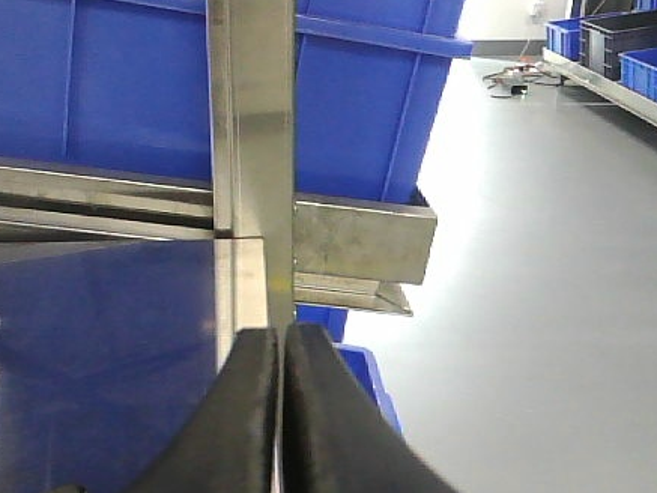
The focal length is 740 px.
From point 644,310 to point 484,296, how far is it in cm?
46.1

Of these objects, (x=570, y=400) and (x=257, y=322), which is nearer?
(x=257, y=322)

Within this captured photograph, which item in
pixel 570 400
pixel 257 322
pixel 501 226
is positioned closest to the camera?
pixel 257 322

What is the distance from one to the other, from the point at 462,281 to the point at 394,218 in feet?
5.98

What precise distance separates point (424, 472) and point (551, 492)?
1683 mm

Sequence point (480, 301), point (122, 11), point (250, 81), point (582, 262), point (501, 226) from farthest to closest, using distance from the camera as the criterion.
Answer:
point (501, 226)
point (582, 262)
point (480, 301)
point (122, 11)
point (250, 81)

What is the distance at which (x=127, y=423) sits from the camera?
0.38 meters

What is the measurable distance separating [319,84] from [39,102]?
0.24 meters

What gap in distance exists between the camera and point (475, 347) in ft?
6.88

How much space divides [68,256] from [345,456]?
1.673 feet

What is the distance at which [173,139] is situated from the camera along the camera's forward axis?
2.130 feet

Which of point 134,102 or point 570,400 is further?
point 570,400

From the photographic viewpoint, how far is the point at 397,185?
0.70 meters

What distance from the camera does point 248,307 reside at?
49.7 cm

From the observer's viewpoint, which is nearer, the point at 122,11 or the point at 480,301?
the point at 122,11

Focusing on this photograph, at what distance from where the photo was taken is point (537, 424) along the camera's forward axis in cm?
182.3

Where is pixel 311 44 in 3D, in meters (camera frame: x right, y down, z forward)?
(-0.014, -0.173, 0.624)

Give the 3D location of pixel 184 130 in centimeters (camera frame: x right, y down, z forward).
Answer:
(-12.8, -10.3, 64.7)

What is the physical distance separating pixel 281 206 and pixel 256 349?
0.48 meters

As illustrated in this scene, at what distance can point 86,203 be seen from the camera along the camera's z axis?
62.1 cm

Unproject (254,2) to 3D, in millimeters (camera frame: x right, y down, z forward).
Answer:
(-52, -175, 519)

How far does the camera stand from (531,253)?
2650mm

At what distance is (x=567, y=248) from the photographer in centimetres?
268.1
